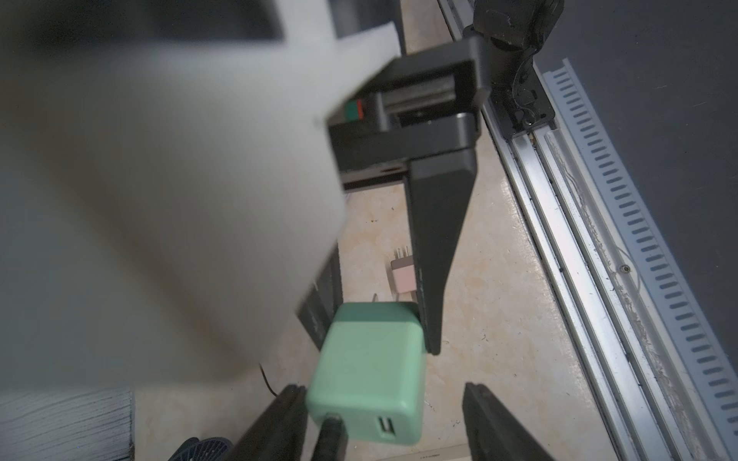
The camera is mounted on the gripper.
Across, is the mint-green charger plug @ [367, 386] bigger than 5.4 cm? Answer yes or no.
No.
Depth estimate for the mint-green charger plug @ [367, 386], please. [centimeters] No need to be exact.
The camera is 9 cm from the mint-green charger plug @ [367, 386].
